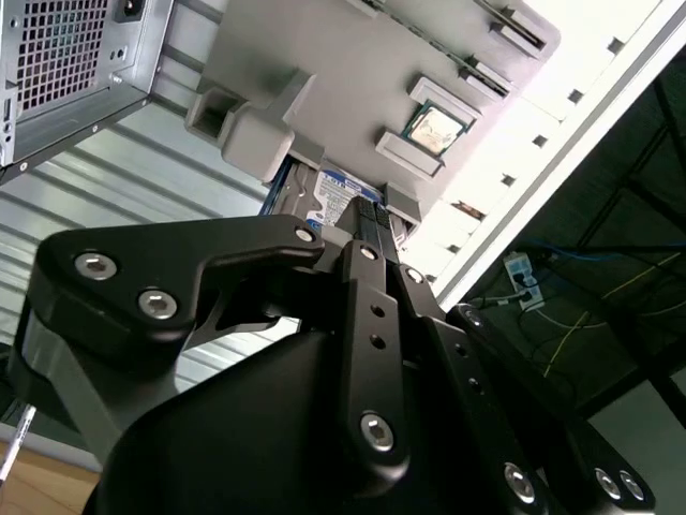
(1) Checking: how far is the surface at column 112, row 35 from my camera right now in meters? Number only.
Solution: 0.271
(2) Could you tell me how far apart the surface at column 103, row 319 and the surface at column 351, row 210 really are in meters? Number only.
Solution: 0.108
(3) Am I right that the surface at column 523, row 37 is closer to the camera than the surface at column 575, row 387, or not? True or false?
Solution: True.
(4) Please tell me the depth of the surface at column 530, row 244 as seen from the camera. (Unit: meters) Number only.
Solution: 1.298
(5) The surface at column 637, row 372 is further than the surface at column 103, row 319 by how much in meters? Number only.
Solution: 1.506
